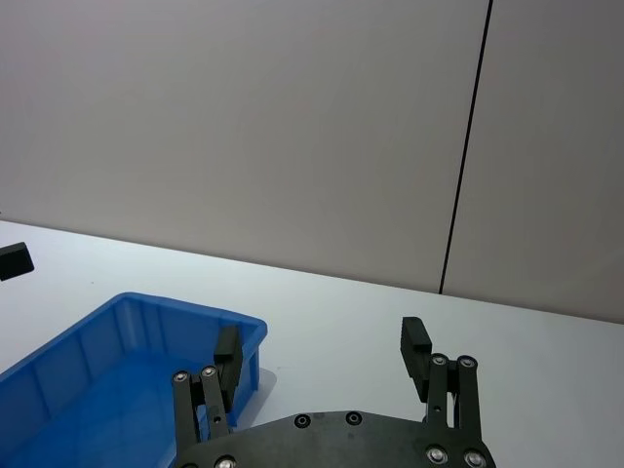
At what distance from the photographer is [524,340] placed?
1.519ft

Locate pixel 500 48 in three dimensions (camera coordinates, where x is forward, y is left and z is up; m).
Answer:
(0.432, -0.216, 0.212)

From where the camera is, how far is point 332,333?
1.559 feet

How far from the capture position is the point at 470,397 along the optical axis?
12.8 cm

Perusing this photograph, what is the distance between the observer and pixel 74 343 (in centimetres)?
35.5

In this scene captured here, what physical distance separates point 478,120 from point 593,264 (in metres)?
0.237

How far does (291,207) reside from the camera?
23.09 inches

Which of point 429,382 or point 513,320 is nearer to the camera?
point 429,382

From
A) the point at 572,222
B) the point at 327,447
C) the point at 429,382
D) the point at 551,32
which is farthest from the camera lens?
the point at 572,222

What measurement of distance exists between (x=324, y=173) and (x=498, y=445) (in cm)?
37.9

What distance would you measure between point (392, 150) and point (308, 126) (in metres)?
0.120

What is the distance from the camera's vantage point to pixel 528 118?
0.449m

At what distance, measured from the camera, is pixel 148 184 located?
641 millimetres

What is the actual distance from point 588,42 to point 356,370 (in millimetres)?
429

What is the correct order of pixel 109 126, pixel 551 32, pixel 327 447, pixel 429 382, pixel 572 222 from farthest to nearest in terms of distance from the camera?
pixel 109 126 > pixel 572 222 > pixel 551 32 > pixel 429 382 > pixel 327 447

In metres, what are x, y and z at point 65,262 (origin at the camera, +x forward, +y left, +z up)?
(0.611, 0.393, -0.045)

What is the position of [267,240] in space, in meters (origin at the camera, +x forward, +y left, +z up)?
(0.621, 0.070, -0.009)

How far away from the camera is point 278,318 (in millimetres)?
500

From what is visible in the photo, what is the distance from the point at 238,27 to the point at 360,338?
1.427 feet

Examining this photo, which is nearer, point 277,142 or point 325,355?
point 325,355

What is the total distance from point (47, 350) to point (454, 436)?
0.355m

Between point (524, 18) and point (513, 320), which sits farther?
point (513, 320)

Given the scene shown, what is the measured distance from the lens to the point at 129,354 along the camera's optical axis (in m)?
0.422
